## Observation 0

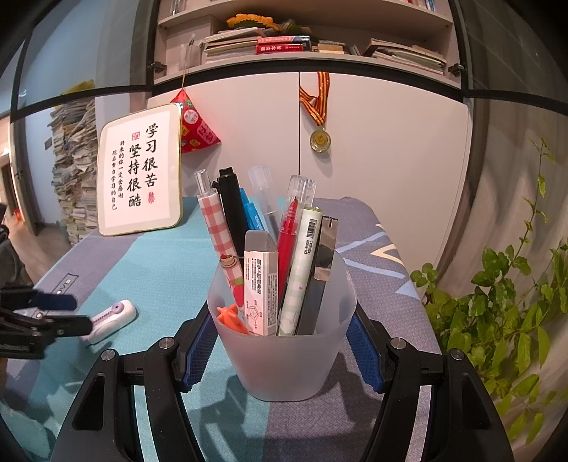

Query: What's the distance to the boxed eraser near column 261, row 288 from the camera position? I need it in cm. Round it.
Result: 10 centimetres.
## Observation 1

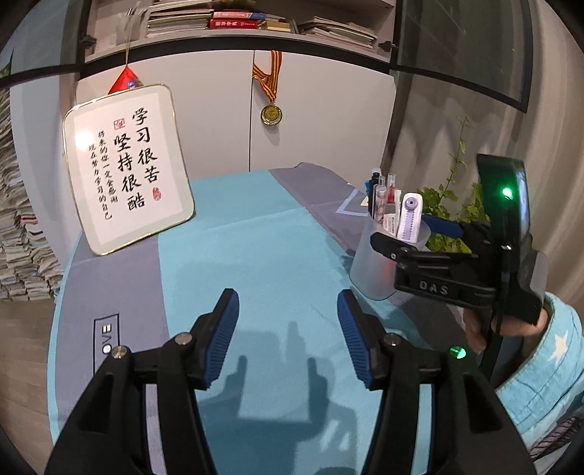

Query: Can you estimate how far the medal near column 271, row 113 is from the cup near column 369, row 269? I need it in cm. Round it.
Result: 54 centimetres.
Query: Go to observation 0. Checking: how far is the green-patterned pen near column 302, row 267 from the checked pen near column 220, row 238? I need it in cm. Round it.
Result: 4 centimetres.
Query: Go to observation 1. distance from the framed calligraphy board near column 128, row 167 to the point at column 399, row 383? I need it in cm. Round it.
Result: 38 centimetres.
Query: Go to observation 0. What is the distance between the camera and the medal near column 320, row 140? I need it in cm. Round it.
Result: 53 centimetres.
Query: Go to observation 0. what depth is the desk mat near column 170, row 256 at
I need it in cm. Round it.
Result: 28 centimetres.
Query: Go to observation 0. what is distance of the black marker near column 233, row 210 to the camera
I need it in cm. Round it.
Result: 11 centimetres.
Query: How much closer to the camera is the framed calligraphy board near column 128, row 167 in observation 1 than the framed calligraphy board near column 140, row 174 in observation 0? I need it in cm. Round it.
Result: 5 centimetres.
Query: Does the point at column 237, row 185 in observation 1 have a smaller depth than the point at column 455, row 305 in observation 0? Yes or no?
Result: No.
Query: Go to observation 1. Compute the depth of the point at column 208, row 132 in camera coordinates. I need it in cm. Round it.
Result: 57 centimetres.
